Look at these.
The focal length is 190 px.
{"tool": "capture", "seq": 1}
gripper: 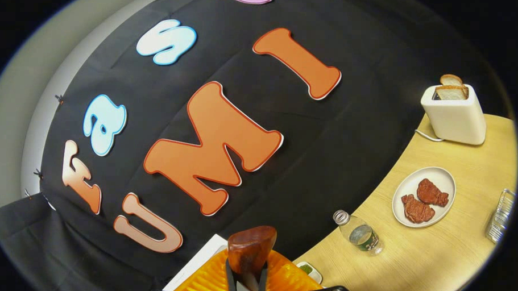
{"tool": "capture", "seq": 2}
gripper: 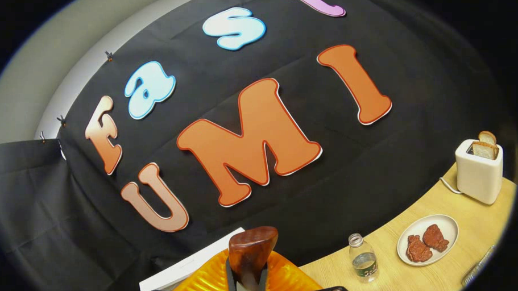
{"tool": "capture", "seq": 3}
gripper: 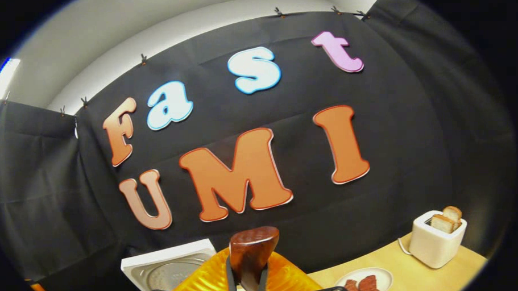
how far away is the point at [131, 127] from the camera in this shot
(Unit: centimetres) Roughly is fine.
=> 70 centimeters or so.
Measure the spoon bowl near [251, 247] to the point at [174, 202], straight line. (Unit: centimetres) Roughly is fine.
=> Straight line: 68 centimeters.
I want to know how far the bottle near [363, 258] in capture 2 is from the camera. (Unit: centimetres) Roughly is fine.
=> The bottle near [363, 258] in capture 2 sits about 28 centimeters away.
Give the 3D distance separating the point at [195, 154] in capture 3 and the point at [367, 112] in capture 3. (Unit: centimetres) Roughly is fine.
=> It's about 68 centimeters.
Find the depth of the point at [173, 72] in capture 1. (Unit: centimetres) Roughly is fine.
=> That's 48 centimeters.
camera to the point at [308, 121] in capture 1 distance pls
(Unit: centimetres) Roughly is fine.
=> Close to 53 centimeters.
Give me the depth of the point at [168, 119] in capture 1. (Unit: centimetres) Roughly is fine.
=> 50 centimeters or so.
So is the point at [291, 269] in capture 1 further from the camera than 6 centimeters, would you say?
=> yes
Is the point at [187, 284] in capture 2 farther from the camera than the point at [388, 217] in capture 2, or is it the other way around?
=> That's the point at [388, 217] in capture 2.
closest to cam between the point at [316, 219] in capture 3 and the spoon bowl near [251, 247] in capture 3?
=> Pretty sure it's the spoon bowl near [251, 247] in capture 3.
